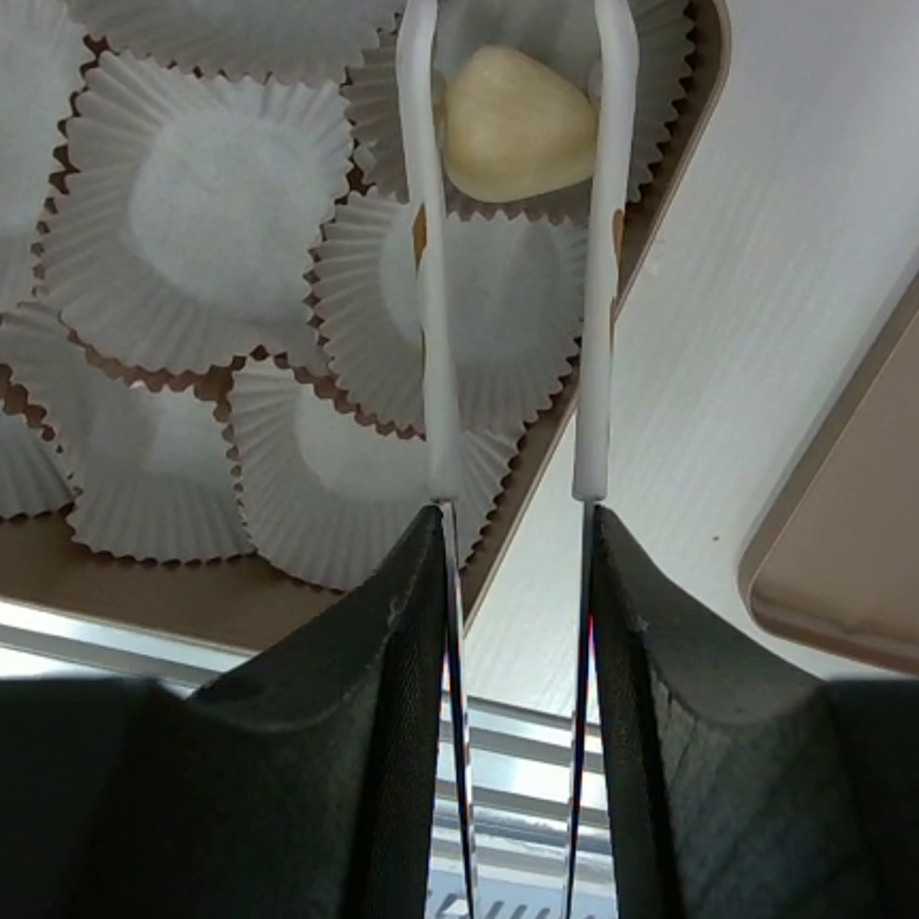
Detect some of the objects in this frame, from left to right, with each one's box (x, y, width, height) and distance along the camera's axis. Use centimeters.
white paper cupcake liner: [43, 55, 309, 318], 21.2 cm
white paper cupcake liner: [230, 362, 288, 229], 23.4 cm
white paper cupcake liner: [313, 192, 273, 239], 22.6 cm
beige dough ball: [444, 47, 153, 156], 13.6 cm

